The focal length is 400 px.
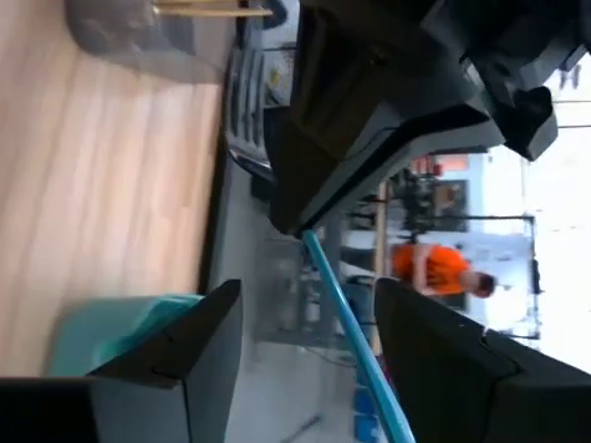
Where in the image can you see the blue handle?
(341, 303)

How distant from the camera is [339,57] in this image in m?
0.127

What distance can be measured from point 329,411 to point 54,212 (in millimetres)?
4802

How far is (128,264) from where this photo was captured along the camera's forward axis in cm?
35.7

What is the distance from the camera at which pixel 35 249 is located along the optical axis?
26.6cm

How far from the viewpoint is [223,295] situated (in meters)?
0.091

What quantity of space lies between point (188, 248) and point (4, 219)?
0.219 metres

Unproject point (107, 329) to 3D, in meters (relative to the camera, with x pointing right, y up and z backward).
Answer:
(-0.125, -0.071, -0.260)

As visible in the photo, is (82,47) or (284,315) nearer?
(82,47)

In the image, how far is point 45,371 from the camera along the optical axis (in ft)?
0.901

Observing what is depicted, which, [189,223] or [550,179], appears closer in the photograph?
[189,223]

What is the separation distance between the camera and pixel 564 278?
3.574m

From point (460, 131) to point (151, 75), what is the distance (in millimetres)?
329

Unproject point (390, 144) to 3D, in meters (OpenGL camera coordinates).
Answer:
(0.033, 0.027, -0.142)

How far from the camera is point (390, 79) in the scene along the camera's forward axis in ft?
0.370

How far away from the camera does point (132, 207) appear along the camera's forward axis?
0.361 metres

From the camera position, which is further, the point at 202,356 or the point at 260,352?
the point at 260,352

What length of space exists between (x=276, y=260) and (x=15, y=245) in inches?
107.16
